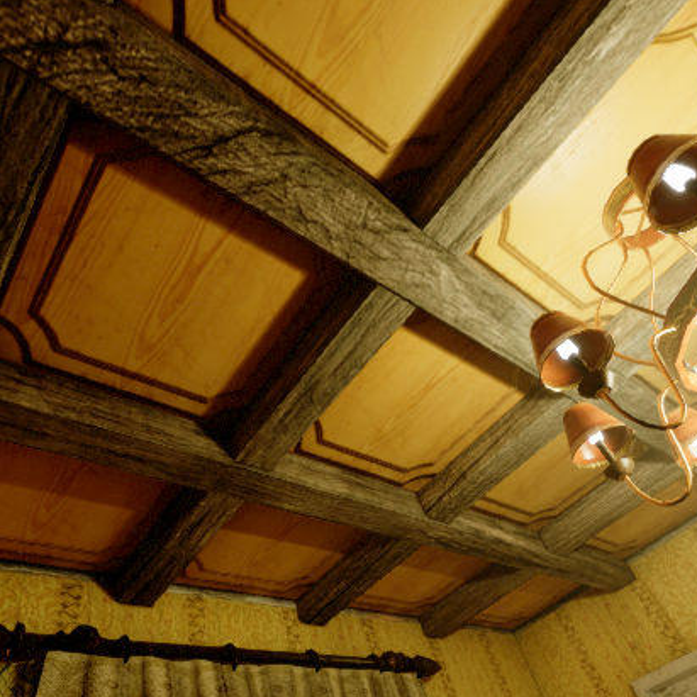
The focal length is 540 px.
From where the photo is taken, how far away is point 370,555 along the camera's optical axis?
2.20 m

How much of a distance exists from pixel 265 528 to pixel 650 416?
1.49 m

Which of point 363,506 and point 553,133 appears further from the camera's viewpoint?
point 363,506

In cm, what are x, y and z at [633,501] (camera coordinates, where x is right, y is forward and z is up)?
(127, 238, -69)

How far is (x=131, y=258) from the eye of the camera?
4.20 feet

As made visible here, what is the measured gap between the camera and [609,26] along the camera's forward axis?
1126 millimetres

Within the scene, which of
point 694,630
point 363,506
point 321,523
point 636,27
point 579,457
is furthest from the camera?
point 694,630

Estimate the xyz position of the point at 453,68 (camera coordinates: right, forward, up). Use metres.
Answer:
(0.22, 1.21, 0.57)

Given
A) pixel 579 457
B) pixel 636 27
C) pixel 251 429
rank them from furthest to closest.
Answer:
pixel 251 429
pixel 579 457
pixel 636 27

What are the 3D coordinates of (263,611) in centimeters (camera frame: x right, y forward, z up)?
(-38, 230, -119)

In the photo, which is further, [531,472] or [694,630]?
[694,630]

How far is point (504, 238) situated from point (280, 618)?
188cm

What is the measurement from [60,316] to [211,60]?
67 cm

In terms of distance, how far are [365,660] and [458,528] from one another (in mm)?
762

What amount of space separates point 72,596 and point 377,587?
1.39 meters

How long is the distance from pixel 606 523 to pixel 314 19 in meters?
2.33

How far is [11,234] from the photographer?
107cm

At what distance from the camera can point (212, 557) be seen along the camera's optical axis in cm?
208

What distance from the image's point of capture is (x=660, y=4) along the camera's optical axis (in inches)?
44.3

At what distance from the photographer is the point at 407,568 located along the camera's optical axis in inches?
99.4

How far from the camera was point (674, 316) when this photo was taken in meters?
1.13

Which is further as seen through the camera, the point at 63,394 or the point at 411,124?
the point at 63,394

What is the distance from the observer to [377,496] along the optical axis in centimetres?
195
